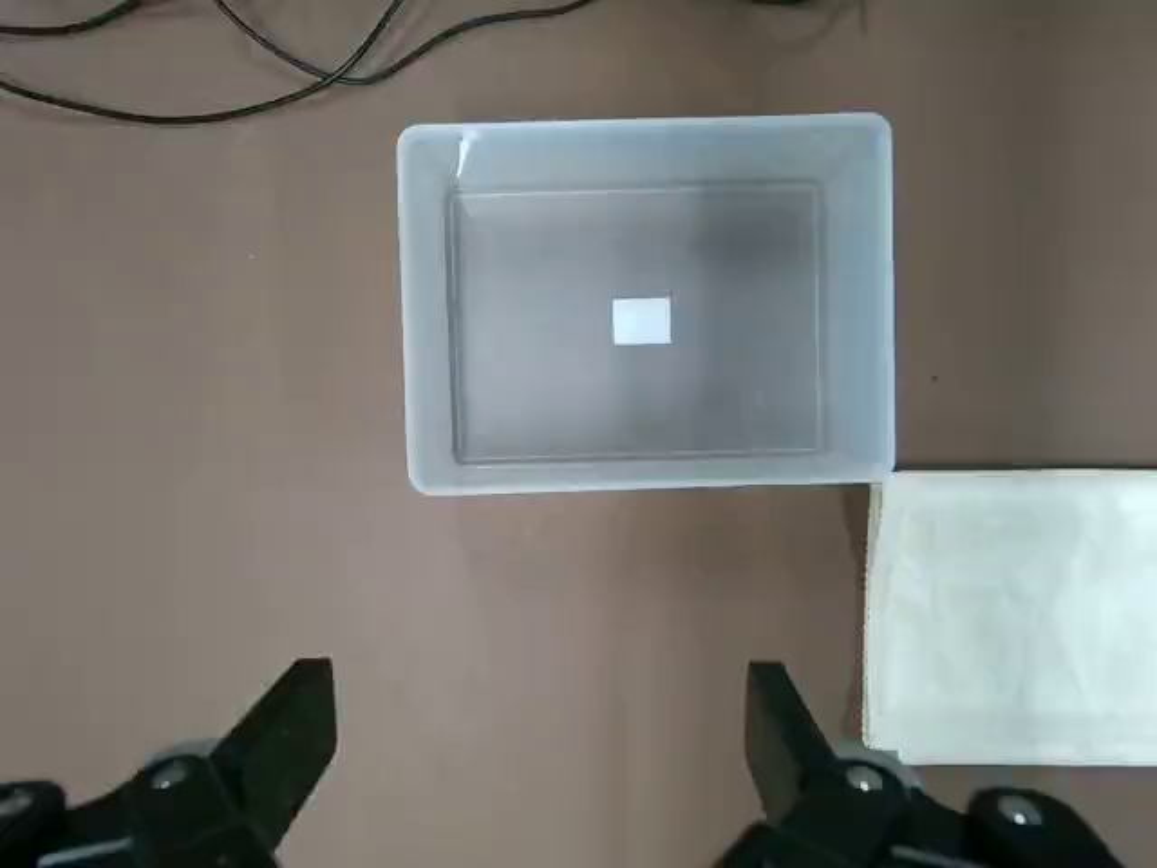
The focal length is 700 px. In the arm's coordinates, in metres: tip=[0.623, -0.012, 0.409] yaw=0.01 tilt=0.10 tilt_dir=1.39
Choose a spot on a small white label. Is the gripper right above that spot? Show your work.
Small white label: pixel (640, 320)
Going straight down, the gripper lands at: (570, 494)
Gap right in the image: about 0.057 m
Gap up in the image: about 0.138 m
Image right, in the arm's axes = (cos(yaw), sin(yaw)) = (cos(0.01), sin(0.01)) = (1.000, 0.010)
Image up, in the arm's axes = (-sin(yaw), cos(yaw)) = (-0.010, 1.000)
Move = gap right * image right + gap up * image up = 0.057 * (1.000, 0.010) + 0.138 * (-0.010, 1.000) = (0.056, 0.139) m
New position = tip + move = (0.623, -0.012) + (0.056, 0.139) = (0.679, 0.127) m
Length of the move = sqrt(0.056^2 + 0.139^2) = 0.150 m
Lined up (within 0.02 m)? 0.150 >= 0.02, so no
